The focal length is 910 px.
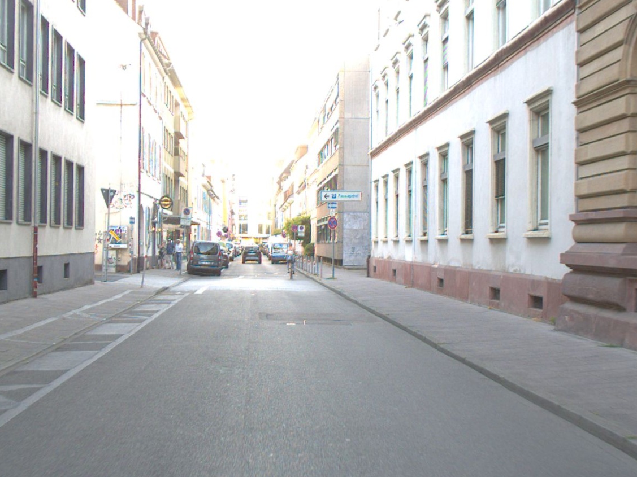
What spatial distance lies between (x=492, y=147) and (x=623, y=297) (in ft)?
30.6

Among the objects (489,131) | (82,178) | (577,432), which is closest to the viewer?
(577,432)

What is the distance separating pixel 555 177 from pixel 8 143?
1278cm

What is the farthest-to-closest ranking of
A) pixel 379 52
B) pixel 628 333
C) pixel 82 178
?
1. pixel 379 52
2. pixel 82 178
3. pixel 628 333

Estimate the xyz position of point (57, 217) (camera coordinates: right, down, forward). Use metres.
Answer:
(-7.89, -0.61, 27.30)

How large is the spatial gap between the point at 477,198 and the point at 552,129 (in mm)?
6056

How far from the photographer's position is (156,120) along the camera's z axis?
53547 millimetres

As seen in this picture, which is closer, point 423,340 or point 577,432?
point 577,432

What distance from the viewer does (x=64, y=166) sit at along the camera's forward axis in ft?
90.6

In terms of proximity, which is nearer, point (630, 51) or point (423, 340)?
point (630, 51)

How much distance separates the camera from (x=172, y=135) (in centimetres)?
6328

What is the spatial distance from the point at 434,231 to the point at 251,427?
71.6 ft

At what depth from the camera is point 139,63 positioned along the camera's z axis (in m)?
45.4

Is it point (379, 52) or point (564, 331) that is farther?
point (379, 52)

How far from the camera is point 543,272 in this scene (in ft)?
60.1

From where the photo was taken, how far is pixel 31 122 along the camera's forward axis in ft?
77.3

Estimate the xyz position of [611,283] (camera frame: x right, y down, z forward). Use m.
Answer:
(4.43, 0.65, 13.98)

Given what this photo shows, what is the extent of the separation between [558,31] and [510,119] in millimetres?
3493

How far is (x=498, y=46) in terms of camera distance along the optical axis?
72.7ft

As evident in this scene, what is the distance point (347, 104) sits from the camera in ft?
205

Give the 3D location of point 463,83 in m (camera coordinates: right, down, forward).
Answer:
(3.91, -4.00, 24.81)

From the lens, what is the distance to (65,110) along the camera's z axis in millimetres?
27599

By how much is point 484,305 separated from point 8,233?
458 inches
